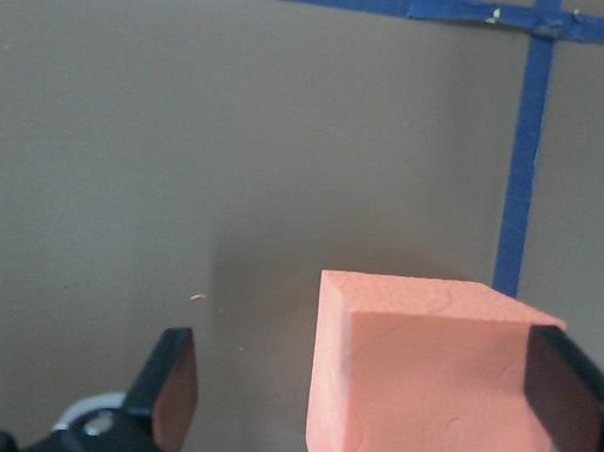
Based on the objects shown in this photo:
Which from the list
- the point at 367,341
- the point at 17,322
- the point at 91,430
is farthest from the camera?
the point at 17,322

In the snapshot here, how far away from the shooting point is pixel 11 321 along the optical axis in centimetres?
19.0

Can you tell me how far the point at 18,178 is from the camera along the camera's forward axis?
190 mm

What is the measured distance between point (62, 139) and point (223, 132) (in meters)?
0.06

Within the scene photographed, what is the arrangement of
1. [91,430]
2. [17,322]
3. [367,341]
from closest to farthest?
[91,430] → [367,341] → [17,322]

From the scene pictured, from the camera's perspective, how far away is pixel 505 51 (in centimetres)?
20.3

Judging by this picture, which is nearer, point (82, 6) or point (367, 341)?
point (367, 341)

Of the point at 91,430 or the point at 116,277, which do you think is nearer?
the point at 91,430

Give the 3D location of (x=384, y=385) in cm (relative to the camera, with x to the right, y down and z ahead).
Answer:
(2.1, 4.0, 13.9)

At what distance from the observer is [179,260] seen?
0.20 metres

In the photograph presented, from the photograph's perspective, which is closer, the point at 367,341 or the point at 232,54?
the point at 367,341

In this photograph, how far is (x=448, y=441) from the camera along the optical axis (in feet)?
0.46

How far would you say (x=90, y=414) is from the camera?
0.10 m

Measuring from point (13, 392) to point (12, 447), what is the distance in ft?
0.35

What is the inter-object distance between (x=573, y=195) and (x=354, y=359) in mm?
121

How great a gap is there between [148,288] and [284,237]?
0.167 ft

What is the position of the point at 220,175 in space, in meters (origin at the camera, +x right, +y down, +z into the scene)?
(-0.029, -0.018, 0.196)

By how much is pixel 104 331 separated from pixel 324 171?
95mm

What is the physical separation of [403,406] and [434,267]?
74mm

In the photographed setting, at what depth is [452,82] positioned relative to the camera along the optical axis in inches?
7.94

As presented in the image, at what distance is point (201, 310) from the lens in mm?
196

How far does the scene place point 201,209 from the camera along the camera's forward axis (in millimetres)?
195

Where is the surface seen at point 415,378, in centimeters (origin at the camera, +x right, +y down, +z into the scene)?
(2.9, 3.9, 14.0)
